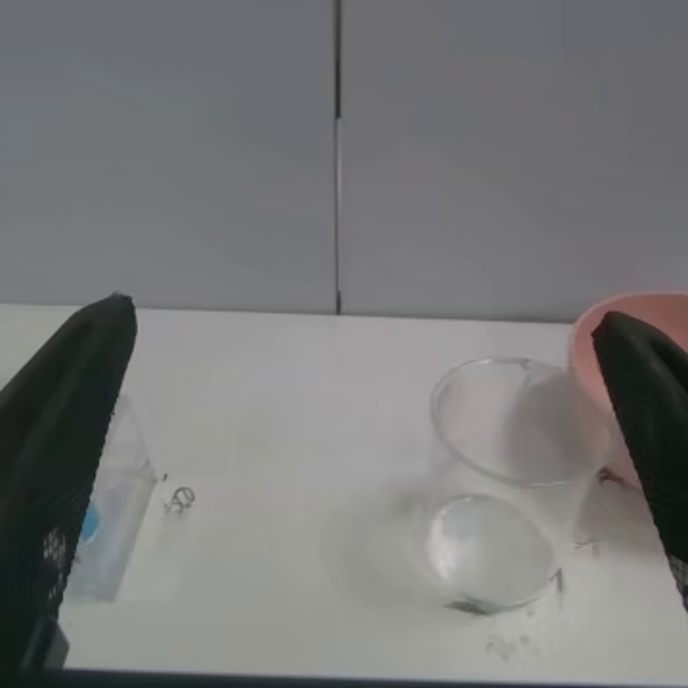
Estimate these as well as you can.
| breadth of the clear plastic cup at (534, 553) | 7 cm. |
